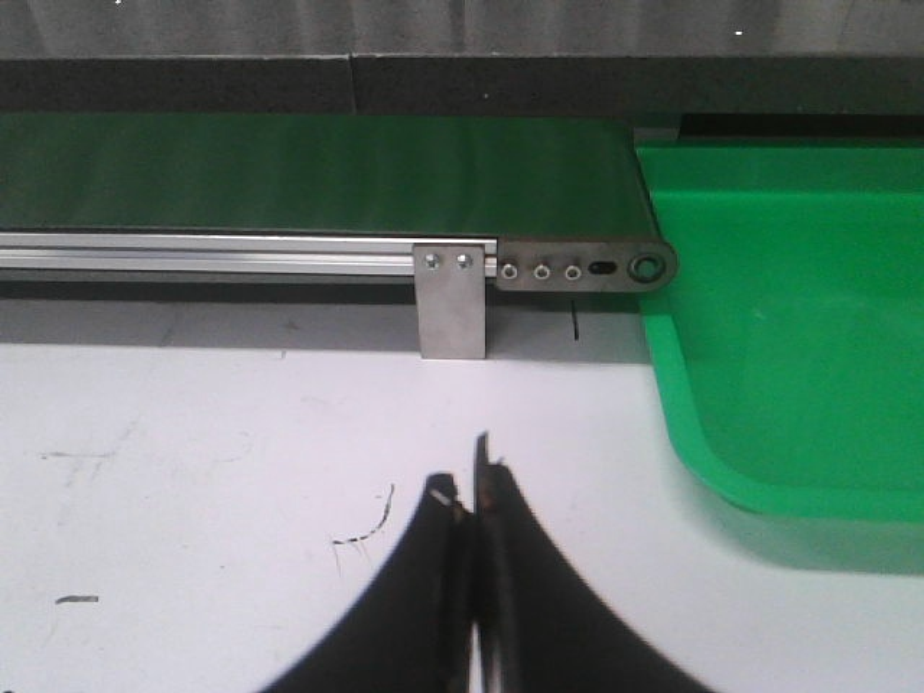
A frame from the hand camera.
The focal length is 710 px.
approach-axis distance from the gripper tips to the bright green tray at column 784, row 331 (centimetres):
26
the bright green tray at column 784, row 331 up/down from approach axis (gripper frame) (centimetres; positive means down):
6
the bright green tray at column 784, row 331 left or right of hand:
right
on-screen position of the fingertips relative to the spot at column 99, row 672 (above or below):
above
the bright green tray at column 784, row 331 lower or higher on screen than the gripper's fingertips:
higher
